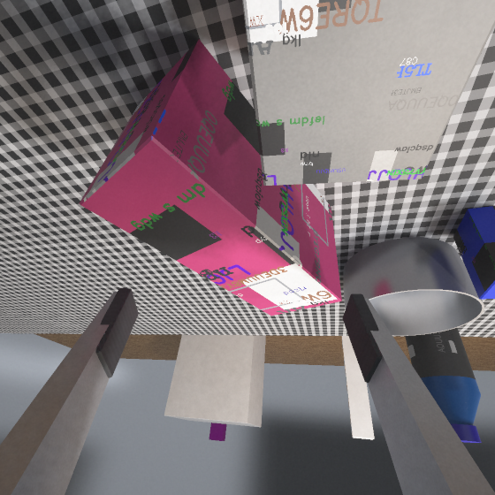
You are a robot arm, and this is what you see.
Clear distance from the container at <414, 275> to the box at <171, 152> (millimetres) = 63mm
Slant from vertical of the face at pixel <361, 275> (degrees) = 3°
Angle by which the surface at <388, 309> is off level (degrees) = 87°
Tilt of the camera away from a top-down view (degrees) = 55°
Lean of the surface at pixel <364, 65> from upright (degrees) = 90°
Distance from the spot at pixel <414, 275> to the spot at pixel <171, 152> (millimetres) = 199mm
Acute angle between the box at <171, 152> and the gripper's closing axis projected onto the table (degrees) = 49°
